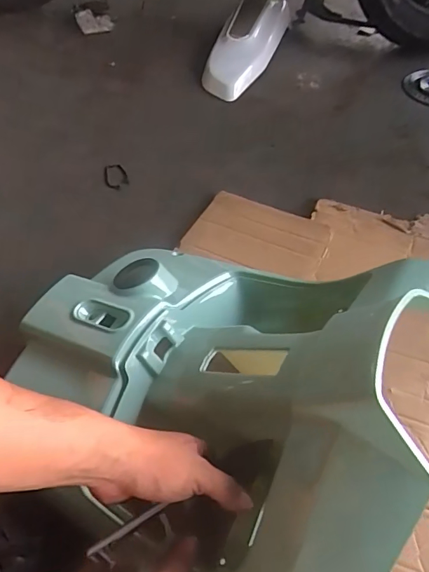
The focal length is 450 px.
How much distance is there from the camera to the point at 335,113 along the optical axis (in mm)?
1004

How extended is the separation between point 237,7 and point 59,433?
1288 millimetres

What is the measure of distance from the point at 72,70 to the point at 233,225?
0.704 meters

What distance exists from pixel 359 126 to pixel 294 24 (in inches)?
19.53

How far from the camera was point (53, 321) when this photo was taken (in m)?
0.565

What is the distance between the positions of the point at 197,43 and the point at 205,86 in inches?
5.60

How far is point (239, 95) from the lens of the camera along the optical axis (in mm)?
1074

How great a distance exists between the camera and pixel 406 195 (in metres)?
0.881

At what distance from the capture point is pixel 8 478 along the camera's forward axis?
279mm

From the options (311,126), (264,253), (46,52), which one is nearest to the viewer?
(264,253)

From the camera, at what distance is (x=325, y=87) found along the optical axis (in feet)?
3.547

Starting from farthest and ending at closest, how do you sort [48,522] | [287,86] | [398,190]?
[287,86]
[398,190]
[48,522]

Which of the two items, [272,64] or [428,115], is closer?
[428,115]

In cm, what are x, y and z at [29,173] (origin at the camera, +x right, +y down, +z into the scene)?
(-34.1, -20.7, 84.2)

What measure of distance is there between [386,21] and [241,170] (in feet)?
2.314

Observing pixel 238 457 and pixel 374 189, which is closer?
pixel 238 457

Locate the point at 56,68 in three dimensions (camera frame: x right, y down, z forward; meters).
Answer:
(-0.409, -0.564, 1.181)

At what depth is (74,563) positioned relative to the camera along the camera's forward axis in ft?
1.524

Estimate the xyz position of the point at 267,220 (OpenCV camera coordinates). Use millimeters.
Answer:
(94, -115, 791)

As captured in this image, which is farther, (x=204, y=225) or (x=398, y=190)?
(x=398, y=190)

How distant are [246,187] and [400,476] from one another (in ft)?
2.268

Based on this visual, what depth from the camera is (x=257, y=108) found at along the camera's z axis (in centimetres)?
103.4

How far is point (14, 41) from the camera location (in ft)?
4.022
